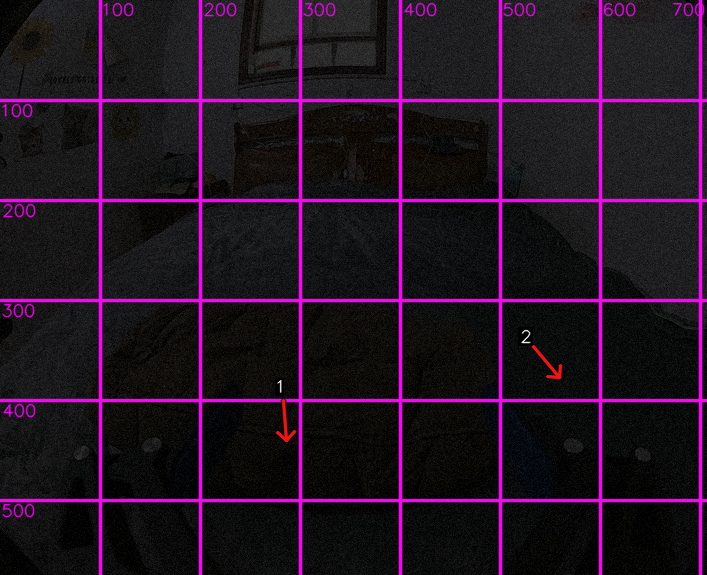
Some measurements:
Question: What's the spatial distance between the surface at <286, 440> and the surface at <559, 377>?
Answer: 0.46 meters

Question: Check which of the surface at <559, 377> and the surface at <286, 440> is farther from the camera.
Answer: the surface at <559, 377>

